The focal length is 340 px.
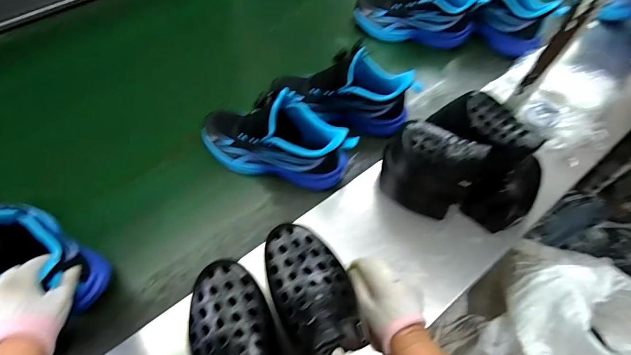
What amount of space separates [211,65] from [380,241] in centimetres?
88.5

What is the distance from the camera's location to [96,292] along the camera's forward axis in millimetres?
466

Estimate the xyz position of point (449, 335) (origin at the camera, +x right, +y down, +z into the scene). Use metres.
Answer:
(0.262, 0.310, 0.659)

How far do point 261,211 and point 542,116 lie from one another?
539mm

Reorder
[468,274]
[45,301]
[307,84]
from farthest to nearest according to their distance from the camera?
[307,84], [468,274], [45,301]

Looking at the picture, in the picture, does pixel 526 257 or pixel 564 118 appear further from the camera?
pixel 526 257

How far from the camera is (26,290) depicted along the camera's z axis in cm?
35.7

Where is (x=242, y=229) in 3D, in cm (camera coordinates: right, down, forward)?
(-11.9, 8.4, 54.6)

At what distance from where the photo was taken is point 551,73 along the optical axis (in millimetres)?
736

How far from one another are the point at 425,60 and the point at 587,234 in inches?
28.92

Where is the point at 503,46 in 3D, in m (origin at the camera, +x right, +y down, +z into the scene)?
(0.422, -0.295, 0.755)

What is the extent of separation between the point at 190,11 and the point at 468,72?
824 mm

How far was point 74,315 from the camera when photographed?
0.441 m

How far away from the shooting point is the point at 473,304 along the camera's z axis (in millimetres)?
719

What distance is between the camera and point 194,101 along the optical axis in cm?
113.0

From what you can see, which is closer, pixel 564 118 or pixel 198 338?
pixel 198 338

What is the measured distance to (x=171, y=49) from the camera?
102.7cm

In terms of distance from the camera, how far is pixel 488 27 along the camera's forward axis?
75.4 centimetres

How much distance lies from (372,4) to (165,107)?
693mm

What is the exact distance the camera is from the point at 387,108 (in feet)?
1.939

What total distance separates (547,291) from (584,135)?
0.294 meters

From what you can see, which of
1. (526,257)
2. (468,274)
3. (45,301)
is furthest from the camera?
(526,257)

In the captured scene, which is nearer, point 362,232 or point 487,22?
point 362,232
